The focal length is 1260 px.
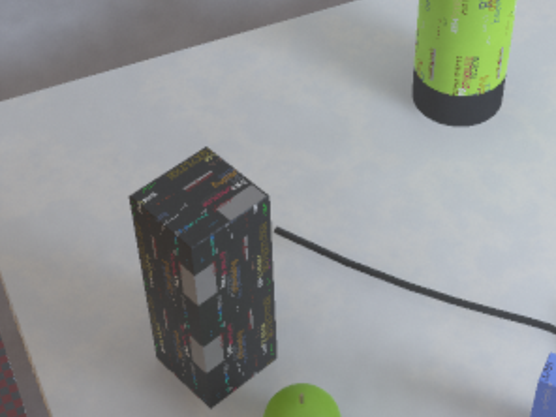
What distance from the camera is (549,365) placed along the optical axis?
91.7cm

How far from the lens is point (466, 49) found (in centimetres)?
113.1

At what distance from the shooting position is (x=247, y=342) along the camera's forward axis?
97.5 cm

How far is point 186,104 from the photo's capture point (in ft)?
4.045

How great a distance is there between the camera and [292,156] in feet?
3.875
